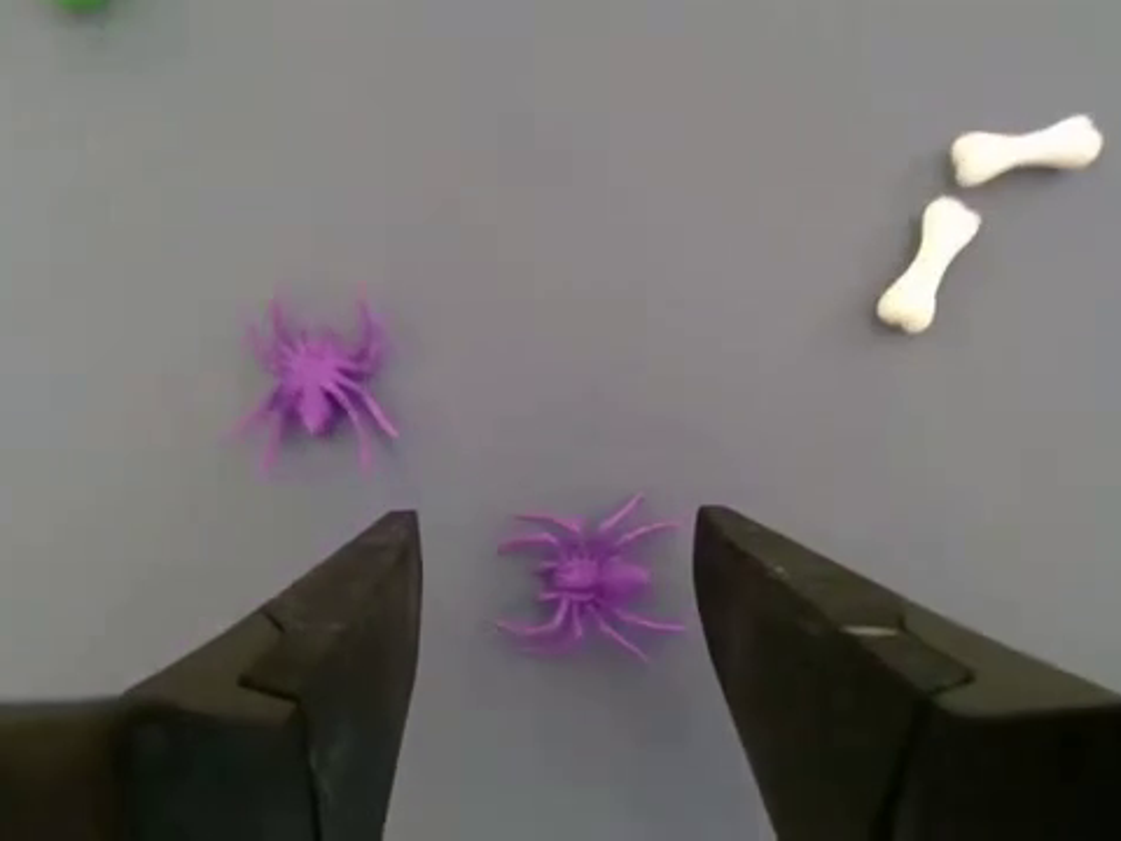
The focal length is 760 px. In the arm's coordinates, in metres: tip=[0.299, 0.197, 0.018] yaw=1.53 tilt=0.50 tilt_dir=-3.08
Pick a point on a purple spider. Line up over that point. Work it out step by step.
Purple spider: pixel (585, 575)
Spot straight below the gripper: (564, 548)
Error right in the image ≈ 0.003 m
Error up in the image ≈ -0.005 m
Image right, in the arm's axes = (cos(yaw), sin(yaw)) = (cos(1.53), sin(1.53)) = (0.041, 0.999)
Image up, in the arm's axes = (-sin(yaw), cos(yaw)) = (-0.999, 0.041)
Move = error right · image right + error up · image up = 0.003 · (0.041, 0.999) + (-0.005) · (-0.999, 0.041) = (0.005, 0.003) m
Target = tip + move = (0.299, 0.197) + (0.005, 0.003) = (0.304, 0.200) m
Distance to move = √(0.005² + 0.003²) = 0.006 m
Lined up already (within 0.02 m)? 0.006 < 0.02, so yes
